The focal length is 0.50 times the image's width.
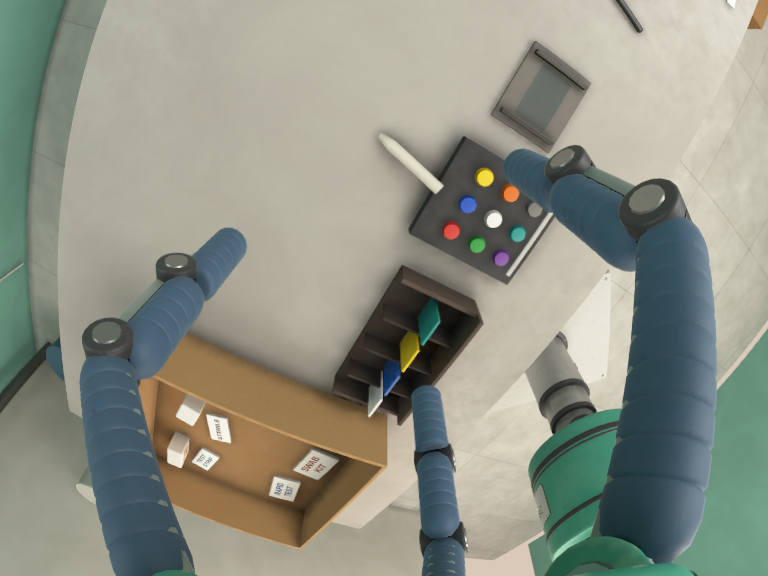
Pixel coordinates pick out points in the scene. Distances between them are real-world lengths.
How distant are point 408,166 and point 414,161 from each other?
0.035ft

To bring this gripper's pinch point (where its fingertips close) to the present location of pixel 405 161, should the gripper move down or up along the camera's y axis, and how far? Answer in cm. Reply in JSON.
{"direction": "up", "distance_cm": 16.5}

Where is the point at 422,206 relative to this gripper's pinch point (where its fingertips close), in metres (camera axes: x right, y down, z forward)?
(0.052, -0.113, 0.376)

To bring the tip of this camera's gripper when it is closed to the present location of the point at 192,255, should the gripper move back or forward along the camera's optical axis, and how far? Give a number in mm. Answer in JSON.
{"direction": "back", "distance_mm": 36}

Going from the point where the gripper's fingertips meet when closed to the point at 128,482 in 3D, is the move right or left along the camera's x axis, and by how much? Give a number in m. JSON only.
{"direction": "left", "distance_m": 0.051}

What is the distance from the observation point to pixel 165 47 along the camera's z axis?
425mm

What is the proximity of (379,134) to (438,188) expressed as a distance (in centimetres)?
10.9

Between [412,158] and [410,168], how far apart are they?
0.014m

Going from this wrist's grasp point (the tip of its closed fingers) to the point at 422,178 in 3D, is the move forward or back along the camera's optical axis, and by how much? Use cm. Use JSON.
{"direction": "forward", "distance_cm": 33.4}

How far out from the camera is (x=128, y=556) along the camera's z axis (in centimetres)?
4.3

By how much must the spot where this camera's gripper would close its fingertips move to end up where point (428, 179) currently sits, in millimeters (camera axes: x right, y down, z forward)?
(56, -141, 331)

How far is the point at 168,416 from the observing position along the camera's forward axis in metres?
0.781

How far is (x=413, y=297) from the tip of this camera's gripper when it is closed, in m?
0.452

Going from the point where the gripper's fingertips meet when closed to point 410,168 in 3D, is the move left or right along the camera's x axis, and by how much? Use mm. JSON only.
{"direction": "right", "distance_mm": 32}

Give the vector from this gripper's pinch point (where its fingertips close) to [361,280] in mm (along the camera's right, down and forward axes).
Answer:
(-39, -8, 445)

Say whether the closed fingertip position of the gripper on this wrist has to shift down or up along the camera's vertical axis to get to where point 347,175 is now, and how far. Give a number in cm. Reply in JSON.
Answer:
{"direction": "up", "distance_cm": 15.5}

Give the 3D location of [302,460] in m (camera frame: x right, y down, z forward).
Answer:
(-0.189, 0.400, 0.823)

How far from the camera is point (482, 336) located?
66.4 centimetres

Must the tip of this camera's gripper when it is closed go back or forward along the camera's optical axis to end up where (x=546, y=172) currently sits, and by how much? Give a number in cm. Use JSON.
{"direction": "back", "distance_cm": 6.3}

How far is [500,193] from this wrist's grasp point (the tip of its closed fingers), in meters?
0.407
